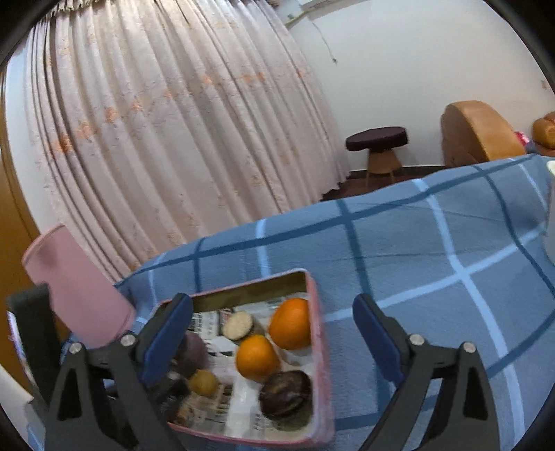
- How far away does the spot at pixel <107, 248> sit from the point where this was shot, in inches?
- approx. 28.1 in
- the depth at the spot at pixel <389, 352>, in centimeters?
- approx. 6.6 cm
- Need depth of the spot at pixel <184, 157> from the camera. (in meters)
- approx. 1.020 m
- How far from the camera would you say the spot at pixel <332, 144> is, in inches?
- approx. 80.6 in
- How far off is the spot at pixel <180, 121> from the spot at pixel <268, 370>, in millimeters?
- approx. 1180 mm
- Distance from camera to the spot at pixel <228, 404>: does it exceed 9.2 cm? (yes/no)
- yes
